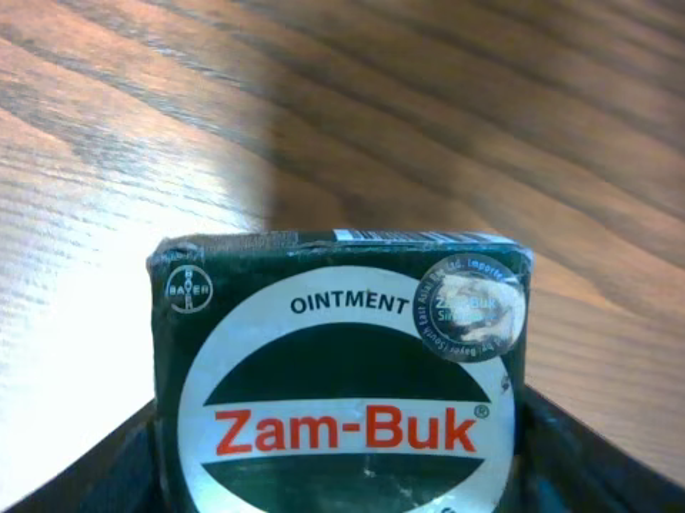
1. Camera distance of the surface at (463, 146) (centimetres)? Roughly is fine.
14
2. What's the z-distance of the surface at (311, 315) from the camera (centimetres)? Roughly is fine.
7
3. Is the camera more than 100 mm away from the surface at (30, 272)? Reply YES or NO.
YES.
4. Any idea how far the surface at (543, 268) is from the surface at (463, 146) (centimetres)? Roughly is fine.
5
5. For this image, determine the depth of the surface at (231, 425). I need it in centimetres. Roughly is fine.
7
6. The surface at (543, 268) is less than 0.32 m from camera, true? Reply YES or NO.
YES.
